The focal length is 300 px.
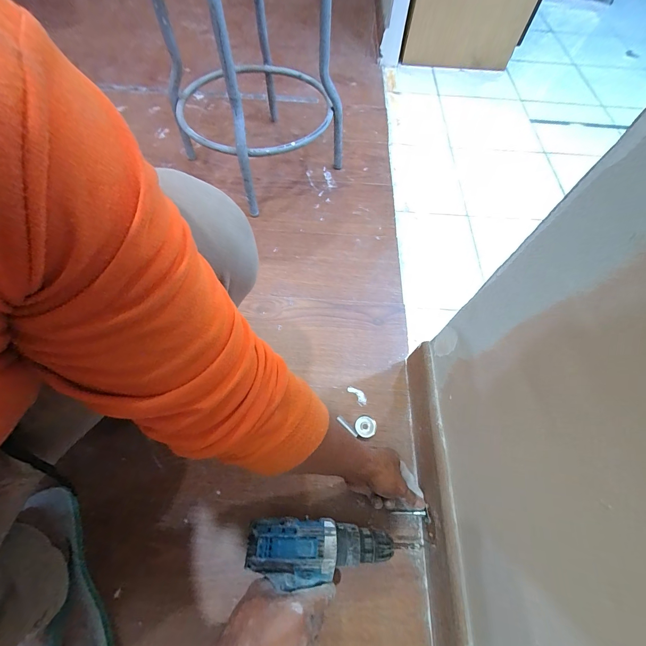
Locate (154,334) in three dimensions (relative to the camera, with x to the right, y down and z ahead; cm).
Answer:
(-9.4, 0.7, 16.7)

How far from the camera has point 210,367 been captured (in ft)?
0.658

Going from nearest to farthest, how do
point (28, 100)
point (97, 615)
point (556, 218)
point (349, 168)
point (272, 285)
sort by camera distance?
point (28, 100) → point (556, 218) → point (97, 615) → point (272, 285) → point (349, 168)

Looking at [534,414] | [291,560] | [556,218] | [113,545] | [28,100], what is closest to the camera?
[28,100]

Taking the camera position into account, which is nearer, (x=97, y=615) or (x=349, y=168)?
(x=97, y=615)

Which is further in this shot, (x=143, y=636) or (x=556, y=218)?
(x=143, y=636)

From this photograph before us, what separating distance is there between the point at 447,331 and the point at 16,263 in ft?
1.506

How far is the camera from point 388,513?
491 mm

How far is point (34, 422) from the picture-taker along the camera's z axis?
0.290m

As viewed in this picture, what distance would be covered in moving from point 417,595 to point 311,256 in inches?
25.53

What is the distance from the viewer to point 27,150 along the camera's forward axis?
10.3 centimetres

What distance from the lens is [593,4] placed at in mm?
1485

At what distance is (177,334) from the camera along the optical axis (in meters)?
0.176

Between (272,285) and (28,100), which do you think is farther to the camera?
(272,285)

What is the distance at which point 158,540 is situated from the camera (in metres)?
0.465

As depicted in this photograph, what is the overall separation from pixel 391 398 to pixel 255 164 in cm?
73.5

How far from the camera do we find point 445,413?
0.451m

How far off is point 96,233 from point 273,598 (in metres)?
0.412

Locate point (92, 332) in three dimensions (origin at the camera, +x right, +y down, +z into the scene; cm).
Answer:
(-11.5, 0.5, 15.0)

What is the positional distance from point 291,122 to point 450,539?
3.638 ft

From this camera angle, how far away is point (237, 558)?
0.457 metres

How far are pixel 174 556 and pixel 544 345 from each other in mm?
572

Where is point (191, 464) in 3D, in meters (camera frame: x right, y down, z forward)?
(-0.223, 0.240, 0.509)
